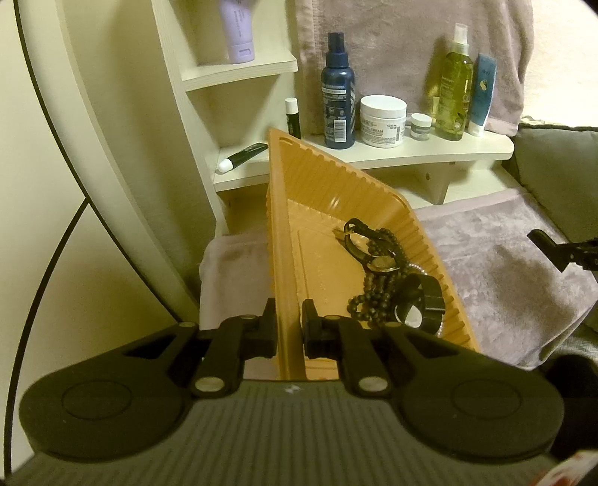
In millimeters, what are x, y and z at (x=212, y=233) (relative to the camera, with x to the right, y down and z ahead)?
(-161, -7, 535)

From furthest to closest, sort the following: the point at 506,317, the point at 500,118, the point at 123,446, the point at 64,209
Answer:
1. the point at 500,118
2. the point at 64,209
3. the point at 506,317
4. the point at 123,446

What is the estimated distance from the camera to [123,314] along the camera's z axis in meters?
0.400

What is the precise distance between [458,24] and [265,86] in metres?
0.295

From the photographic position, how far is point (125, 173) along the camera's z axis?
398 millimetres

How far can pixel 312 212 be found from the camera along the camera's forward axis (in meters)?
0.335

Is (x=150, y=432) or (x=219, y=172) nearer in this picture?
(x=150, y=432)

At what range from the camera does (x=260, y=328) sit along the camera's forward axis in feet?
0.325

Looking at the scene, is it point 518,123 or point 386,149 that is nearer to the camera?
point 386,149

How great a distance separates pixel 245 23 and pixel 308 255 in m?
0.260

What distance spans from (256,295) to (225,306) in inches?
1.56

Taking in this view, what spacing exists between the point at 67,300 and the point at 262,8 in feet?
1.484

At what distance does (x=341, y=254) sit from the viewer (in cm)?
30.9

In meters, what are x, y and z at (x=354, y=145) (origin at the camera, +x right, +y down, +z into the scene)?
(0.083, -0.125, 0.361)

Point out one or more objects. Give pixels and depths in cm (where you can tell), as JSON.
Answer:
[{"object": "dark bead bracelet", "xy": [374, 295]}, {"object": "orange tray", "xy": [279, 239], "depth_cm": 16.9}, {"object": "shelf", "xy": [430, 151], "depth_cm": 34.3}, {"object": "watch", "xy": [379, 264], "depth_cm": 30.5}, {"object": "black band", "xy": [422, 295]}]

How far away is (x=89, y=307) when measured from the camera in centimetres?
31.5

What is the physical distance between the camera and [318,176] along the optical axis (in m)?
0.317

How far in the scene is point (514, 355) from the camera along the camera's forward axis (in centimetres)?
22.5
